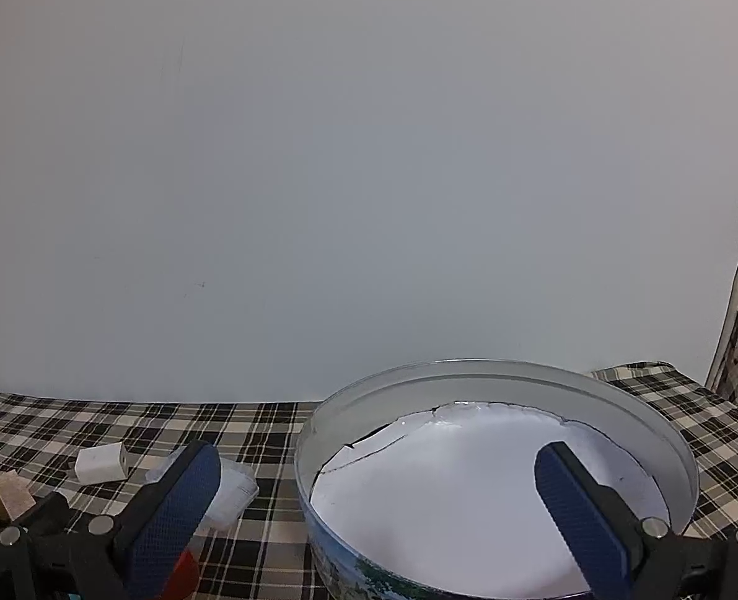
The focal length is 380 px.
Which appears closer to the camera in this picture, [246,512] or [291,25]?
[246,512]

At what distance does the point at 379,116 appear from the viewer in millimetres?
358

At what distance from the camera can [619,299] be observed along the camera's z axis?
1.400 feet

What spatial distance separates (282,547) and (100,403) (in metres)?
0.337

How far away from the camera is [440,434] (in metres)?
0.321

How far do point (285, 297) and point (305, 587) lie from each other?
28.1 cm

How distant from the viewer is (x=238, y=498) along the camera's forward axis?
23.3 cm

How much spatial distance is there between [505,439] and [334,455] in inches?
5.94

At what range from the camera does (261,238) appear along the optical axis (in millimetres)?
379

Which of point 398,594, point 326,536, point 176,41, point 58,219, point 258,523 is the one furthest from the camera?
point 58,219

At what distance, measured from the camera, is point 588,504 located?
0.220 ft

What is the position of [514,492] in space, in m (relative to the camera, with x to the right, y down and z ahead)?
(0.109, 0.141, 0.242)

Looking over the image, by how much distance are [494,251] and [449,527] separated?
0.286 meters

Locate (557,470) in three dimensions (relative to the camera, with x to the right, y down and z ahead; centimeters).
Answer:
(5.1, 4.5, 8.6)

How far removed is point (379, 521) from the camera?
0.221 meters

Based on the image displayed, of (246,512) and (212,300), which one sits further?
(212,300)

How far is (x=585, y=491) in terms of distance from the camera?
0.233ft

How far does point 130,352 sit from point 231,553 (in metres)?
0.294

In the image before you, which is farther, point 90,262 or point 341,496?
point 90,262

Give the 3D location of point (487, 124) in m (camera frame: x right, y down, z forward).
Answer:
(0.126, -0.192, 0.366)

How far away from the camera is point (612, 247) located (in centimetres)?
40.9

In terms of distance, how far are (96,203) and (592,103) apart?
0.601m

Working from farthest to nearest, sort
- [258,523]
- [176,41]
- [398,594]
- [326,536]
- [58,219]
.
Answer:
[58,219], [176,41], [258,523], [326,536], [398,594]
